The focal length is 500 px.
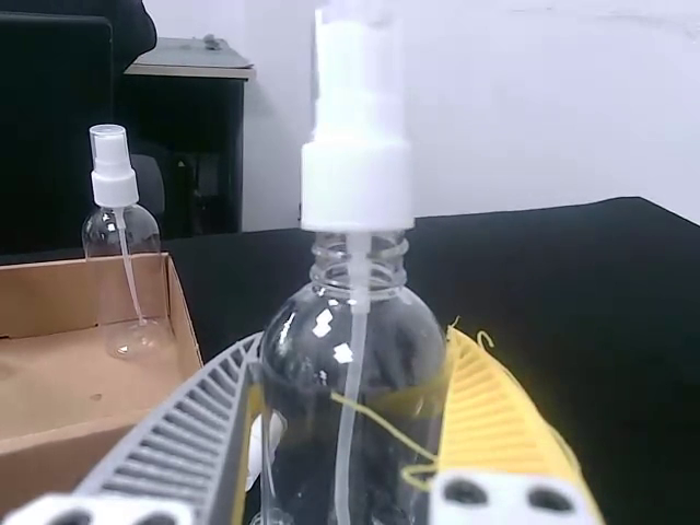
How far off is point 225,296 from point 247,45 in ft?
4.752

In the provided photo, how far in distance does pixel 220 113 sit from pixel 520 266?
1276mm

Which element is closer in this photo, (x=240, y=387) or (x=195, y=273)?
(x=240, y=387)

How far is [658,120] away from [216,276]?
65.0 centimetres

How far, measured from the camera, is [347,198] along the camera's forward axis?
10.5 centimetres

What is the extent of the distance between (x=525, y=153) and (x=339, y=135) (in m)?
0.867

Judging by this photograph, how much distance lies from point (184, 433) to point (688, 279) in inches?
22.17

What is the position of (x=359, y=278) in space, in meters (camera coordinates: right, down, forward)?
(0.005, 0.005, 0.109)

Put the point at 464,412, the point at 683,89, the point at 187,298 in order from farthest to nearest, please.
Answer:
the point at 683,89
the point at 187,298
the point at 464,412

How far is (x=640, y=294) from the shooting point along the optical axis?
466mm

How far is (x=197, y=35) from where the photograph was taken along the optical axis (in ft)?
5.309

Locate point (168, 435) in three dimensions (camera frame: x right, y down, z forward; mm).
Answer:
(-31, 33, 91)

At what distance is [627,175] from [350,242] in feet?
2.551

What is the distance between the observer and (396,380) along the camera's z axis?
0.106 meters

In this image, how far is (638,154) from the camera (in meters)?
0.726

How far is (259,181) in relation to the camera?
180.9 cm

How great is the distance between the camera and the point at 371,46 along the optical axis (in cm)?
10.2

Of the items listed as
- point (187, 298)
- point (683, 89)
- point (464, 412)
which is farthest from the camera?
point (683, 89)

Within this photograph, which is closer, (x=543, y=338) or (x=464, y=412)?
(x=464, y=412)

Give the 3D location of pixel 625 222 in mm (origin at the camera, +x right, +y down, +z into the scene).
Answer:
(358, -41, 623)

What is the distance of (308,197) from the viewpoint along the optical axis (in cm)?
11.0

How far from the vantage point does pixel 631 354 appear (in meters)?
0.382
